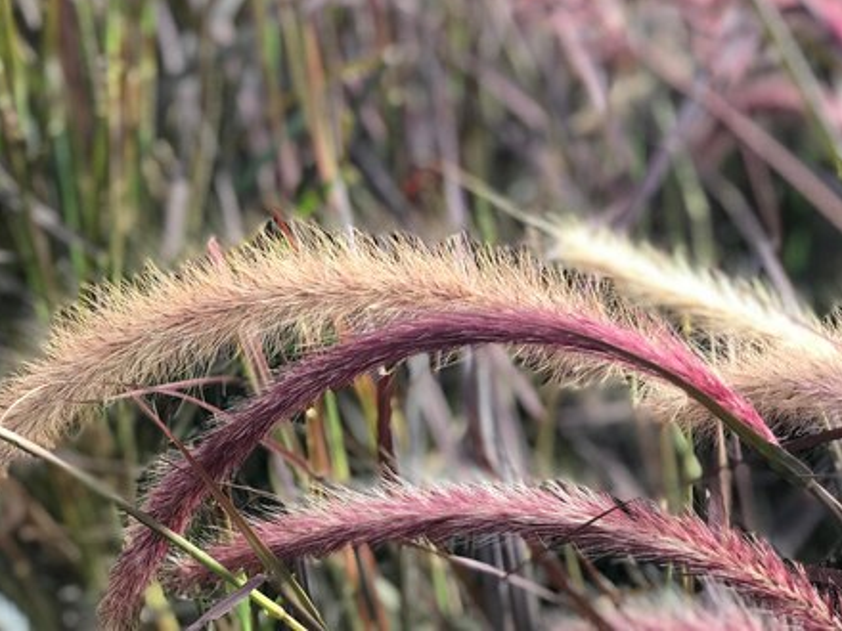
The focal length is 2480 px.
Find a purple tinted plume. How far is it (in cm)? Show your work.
Position in the image: (376, 354)
Edge pixels: (152, 492), (674, 337)
Size in pixels = √((674 - 152)² + (492 - 337)²) = 545 px
True size ≈ 11.5 cm
Distance from the camera = focal length · true size / size in pixels = 2480 · 11.5 / 545 = 52.3 cm
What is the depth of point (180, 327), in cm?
54.8
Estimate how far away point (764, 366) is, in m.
0.564
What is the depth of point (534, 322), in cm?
51.3
